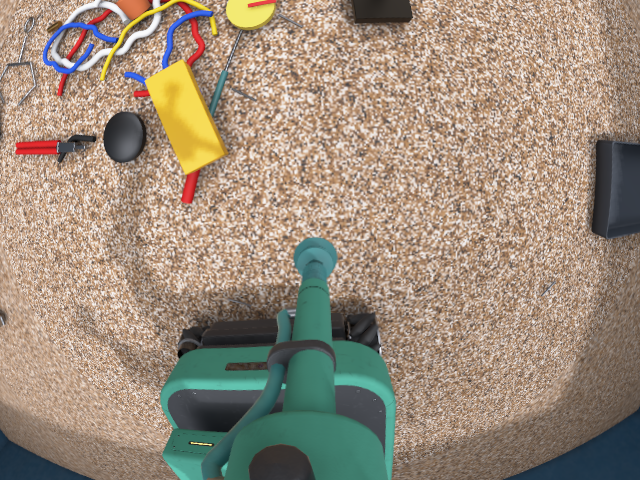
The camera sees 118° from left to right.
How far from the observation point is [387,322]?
0.758 m

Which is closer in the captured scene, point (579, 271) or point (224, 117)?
point (224, 117)

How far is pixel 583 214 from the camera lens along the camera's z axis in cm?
66.6

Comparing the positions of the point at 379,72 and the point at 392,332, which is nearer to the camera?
the point at 379,72

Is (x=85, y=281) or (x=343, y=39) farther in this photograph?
(x=85, y=281)

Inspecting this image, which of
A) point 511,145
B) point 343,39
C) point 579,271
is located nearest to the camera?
point 343,39

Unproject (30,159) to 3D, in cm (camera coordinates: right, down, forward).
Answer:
(-87.1, -24.2, 61.9)

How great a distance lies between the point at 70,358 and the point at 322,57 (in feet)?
4.208

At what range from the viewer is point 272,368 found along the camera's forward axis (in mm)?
113

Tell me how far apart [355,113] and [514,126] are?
390 millimetres

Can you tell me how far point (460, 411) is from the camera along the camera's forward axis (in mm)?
878

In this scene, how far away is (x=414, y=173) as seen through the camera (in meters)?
0.645

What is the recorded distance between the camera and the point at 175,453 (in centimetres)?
42.2

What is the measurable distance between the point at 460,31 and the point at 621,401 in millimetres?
2011

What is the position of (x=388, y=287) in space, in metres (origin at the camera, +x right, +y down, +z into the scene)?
(0.165, 0.114, 0.728)

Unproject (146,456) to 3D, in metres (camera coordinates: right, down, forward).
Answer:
(-0.788, 0.983, 1.008)

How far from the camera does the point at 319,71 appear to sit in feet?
1.905

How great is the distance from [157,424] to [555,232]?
147.6 cm

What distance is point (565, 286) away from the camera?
734mm

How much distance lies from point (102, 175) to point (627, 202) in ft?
5.087

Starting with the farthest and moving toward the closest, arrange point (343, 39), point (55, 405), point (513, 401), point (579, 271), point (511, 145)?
point (55, 405)
point (513, 401)
point (579, 271)
point (511, 145)
point (343, 39)

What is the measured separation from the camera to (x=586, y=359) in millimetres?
838

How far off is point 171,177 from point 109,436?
1258 mm
